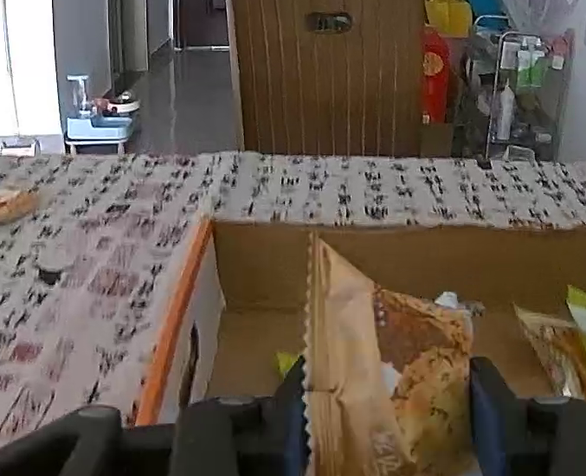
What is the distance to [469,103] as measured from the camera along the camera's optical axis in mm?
2192

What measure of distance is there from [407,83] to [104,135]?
6.201 feet

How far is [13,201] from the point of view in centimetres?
58.5

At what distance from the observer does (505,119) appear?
2.069 m

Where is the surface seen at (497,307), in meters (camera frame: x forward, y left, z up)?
(0.440, -0.143, -0.050)

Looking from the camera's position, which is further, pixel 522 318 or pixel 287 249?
pixel 287 249

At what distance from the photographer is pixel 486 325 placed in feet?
1.399

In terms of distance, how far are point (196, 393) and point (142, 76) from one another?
146.58 inches

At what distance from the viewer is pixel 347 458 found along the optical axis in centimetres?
11.3

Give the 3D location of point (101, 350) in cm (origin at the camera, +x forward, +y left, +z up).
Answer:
(40.8, 12.6, -7.3)

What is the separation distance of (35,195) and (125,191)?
0.093 m

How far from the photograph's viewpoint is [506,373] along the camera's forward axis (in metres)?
0.384

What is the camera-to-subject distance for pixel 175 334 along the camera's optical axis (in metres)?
0.315

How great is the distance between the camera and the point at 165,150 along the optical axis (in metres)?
2.797

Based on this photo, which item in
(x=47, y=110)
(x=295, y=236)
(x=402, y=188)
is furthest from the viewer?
(x=47, y=110)

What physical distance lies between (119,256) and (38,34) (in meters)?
2.422

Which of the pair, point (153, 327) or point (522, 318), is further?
point (153, 327)

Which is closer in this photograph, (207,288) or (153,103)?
(207,288)

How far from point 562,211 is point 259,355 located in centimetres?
35.4

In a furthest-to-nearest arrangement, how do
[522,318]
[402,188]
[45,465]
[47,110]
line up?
[47,110] → [402,188] → [522,318] → [45,465]

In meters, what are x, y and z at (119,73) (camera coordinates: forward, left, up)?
(3.599, 1.026, 0.932)

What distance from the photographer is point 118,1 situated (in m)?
3.476

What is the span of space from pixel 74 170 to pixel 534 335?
0.510m
